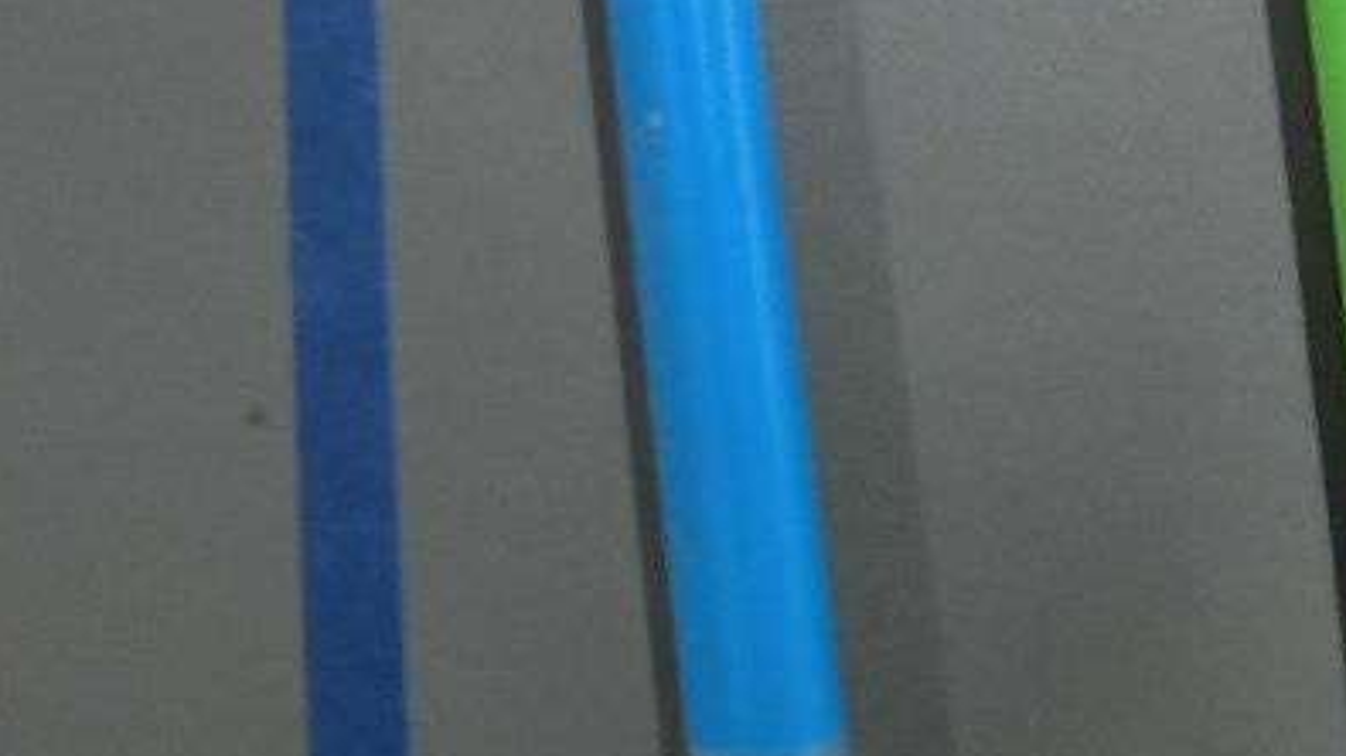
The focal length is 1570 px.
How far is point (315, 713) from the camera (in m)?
0.157
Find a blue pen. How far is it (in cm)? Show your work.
Location: (724, 369)
Edge pixels: (647, 395), (800, 378)
Apparent size = √((800 − 647)² + (395 − 378)²) = 154 px
Physical size ≈ 1.5 cm
Depth = focal length × physical size ÷ apparent size = 1570 × 1.5 ÷ 154 = 15.3 cm
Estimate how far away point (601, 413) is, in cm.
16.3
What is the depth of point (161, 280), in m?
0.165
